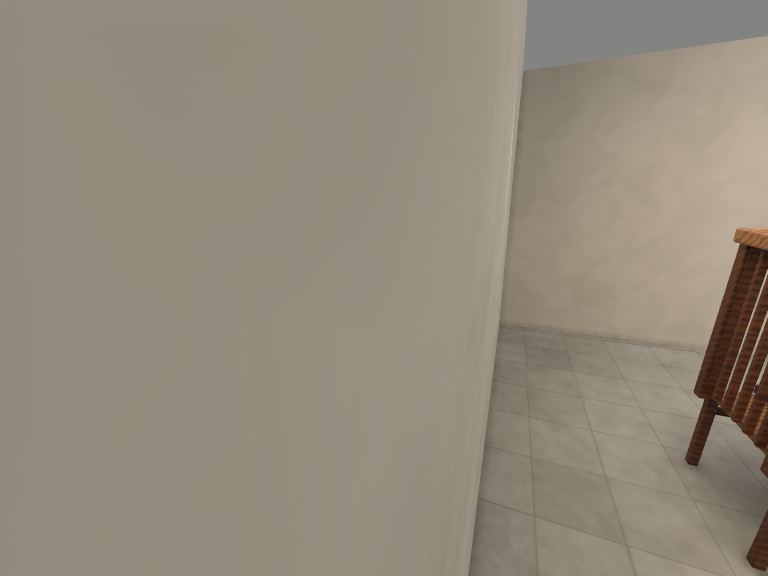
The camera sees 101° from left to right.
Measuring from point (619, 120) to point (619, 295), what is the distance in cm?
165.2

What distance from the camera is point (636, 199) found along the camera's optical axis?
2953mm

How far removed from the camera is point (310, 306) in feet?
0.22

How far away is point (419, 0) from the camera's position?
114 mm

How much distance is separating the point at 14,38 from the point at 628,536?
2.19 m

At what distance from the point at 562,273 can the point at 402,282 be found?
147.66 inches

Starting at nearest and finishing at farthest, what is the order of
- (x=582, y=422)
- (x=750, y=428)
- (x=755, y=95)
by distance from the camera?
(x=750, y=428) → (x=582, y=422) → (x=755, y=95)

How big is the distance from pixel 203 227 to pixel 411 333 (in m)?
0.11

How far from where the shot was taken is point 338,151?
7.2 centimetres

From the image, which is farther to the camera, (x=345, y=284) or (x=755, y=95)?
(x=755, y=95)

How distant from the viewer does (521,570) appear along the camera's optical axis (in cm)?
134.5

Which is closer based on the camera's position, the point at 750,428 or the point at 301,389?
the point at 301,389

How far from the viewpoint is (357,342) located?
9.1 cm

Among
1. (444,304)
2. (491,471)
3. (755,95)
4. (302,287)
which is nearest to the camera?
(302,287)

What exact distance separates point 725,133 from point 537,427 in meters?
2.89

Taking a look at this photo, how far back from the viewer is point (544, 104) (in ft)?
9.86

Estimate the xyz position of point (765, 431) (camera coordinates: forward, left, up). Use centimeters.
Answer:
(128.7, -155.4, -58.4)

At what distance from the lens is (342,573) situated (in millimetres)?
97

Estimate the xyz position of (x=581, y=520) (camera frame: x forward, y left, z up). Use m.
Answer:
(1.539, -0.962, -1.132)

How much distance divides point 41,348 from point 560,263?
3826 mm

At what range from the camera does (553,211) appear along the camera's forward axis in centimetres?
322.9

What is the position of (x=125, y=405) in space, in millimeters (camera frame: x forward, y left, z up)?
(36, 29, -13)

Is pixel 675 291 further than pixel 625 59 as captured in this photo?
Yes
